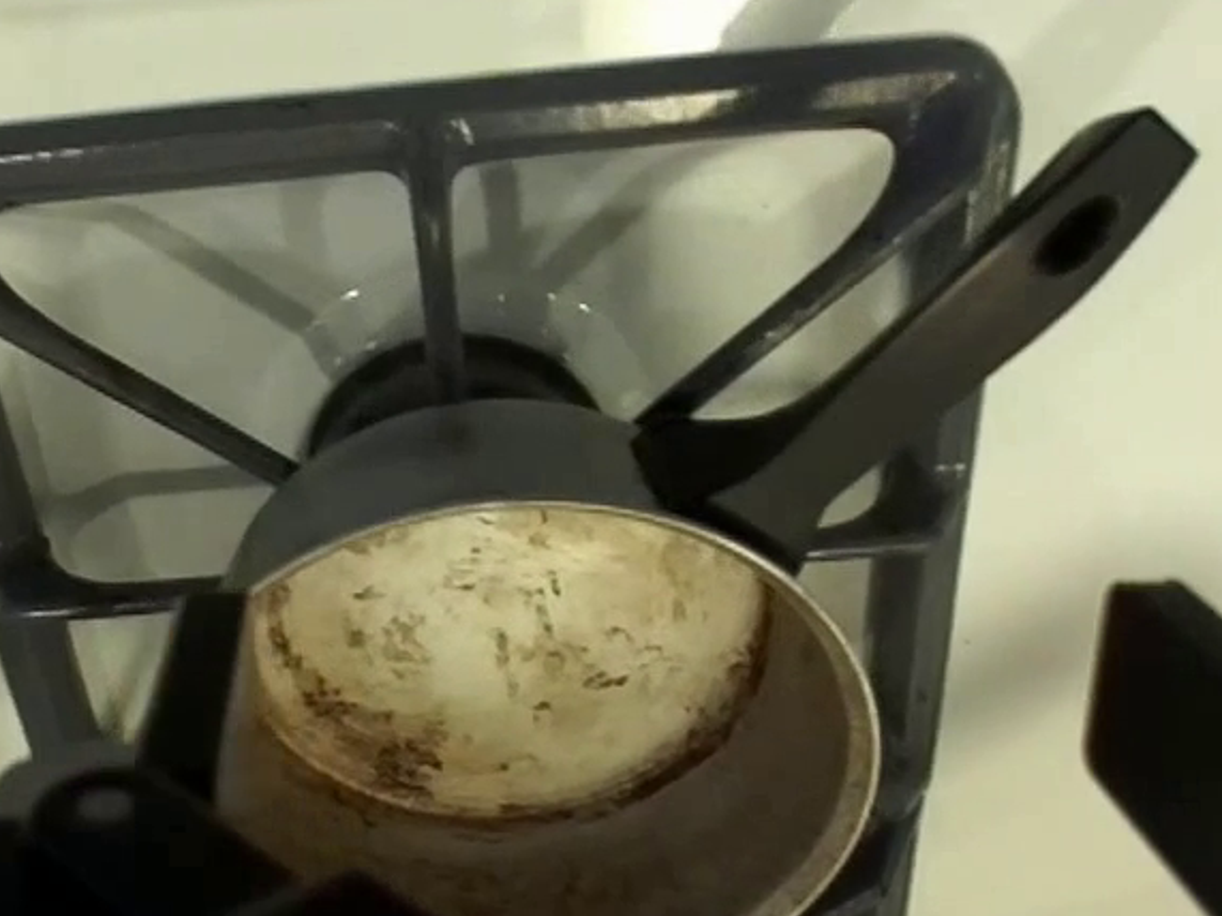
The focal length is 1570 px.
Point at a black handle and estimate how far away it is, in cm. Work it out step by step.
Location: (750, 474)
Opposite edges: (691, 513), (1178, 183)
Apparent span = sqrt((1178 - 691)**2 + (513 - 183)**2) = 588 px
Real span ~ 10.6 cm
Depth = focal length * real span / apparent span = 1570 * 10.6 / 588 = 28.3 cm
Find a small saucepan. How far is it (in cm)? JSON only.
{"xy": [551, 713], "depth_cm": 40.9}
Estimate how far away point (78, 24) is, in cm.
33.1
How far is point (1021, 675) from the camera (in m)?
0.446
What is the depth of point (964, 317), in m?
0.290
